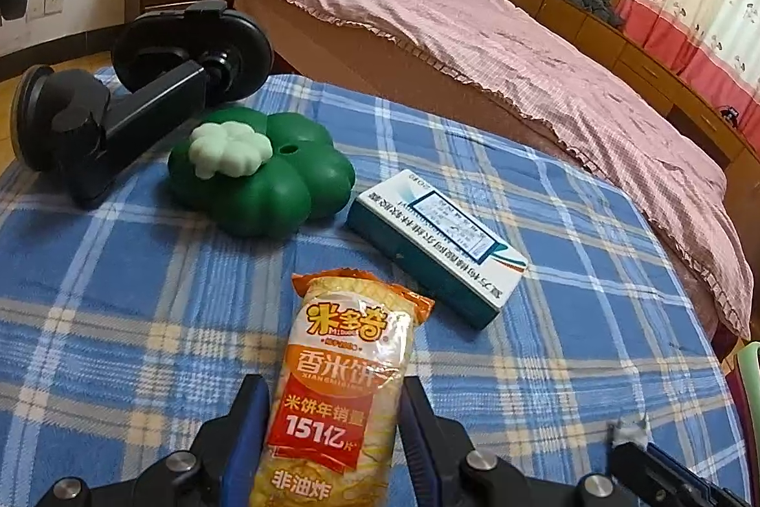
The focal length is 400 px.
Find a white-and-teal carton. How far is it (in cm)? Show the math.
Position in the image: (439, 249)
Endpoints: (365, 190), (509, 299)
Size in pixels = √((509 - 365)² + (299 - 190)²) = 181 px
Actual size ≈ 8.8 cm
Depth = focal length × actual size / size in pixels = 400 × 8.8 / 181 = 19.4 cm
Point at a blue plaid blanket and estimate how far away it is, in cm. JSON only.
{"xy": [82, 277], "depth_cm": 14.9}
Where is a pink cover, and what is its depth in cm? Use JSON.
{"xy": [503, 50], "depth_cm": 88.5}
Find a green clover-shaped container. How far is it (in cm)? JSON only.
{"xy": [271, 179], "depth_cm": 17.3}
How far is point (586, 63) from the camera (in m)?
1.386
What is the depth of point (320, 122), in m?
0.264
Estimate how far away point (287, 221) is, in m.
0.177
